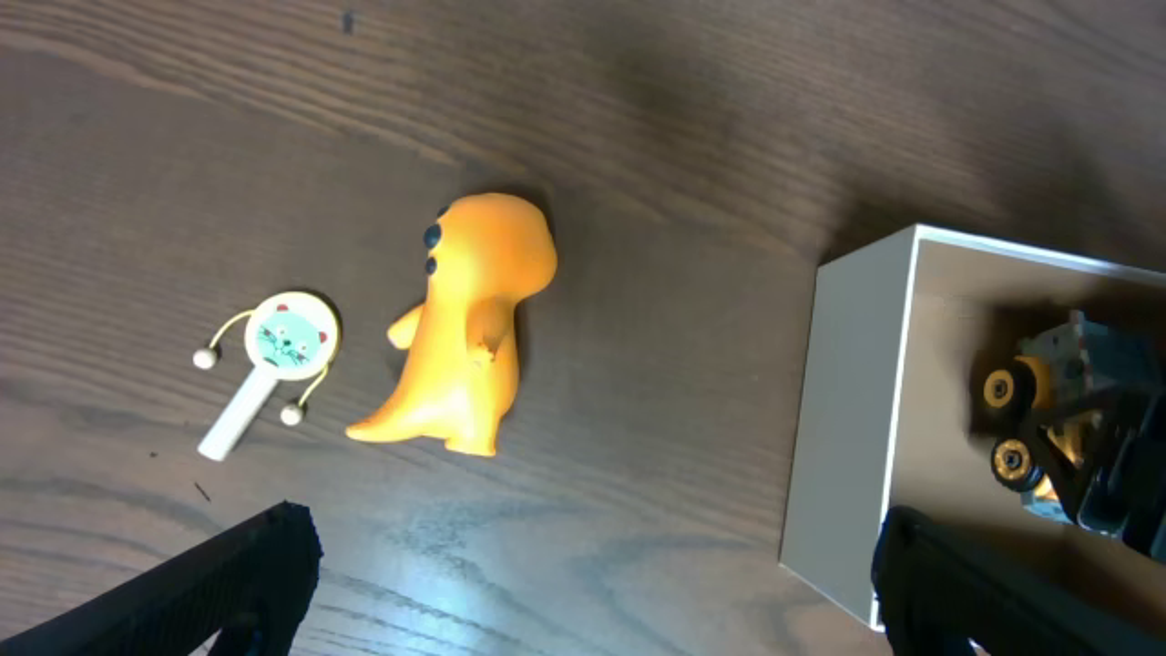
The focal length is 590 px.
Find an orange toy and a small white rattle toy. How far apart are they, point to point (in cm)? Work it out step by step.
Orange toy: pixel (492, 263), depth: about 29.7 cm
Small white rattle toy: pixel (294, 327), depth: about 33.6 cm
Difference across the image: about 12.4 cm
Depth difference = 33.6 - 29.7 = 3.9 cm
Total distance = sqrt(difference across the image^2 + depth difference^2) = sqrt(12.4^2 + 3.9^2) = 13.0 cm
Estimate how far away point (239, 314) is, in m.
0.341
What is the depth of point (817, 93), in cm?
39.0
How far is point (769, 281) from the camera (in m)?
0.373
